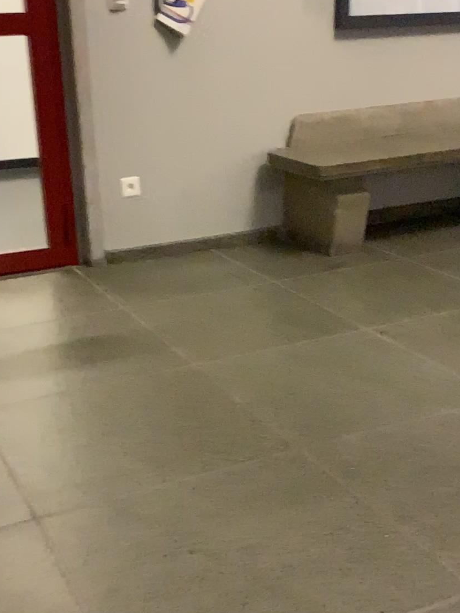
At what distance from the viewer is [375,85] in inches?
178

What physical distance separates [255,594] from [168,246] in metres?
2.65

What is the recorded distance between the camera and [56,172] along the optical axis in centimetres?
387

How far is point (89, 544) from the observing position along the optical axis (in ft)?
6.36

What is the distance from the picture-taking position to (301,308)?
349 cm

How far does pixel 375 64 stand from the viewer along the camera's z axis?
14.7ft

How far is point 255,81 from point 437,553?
2.84 metres

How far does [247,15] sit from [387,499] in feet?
8.88

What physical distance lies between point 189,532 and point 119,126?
242 cm

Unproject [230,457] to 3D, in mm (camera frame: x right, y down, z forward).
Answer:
(1, 401, 2313)

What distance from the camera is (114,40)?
3.86m

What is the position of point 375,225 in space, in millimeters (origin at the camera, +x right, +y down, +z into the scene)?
(755, -416, 4598)

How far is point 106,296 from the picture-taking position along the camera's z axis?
3.67 m

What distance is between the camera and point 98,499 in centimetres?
213

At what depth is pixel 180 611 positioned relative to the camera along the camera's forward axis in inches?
67.6

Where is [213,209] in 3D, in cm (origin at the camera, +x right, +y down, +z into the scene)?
(-8, -47, 431)
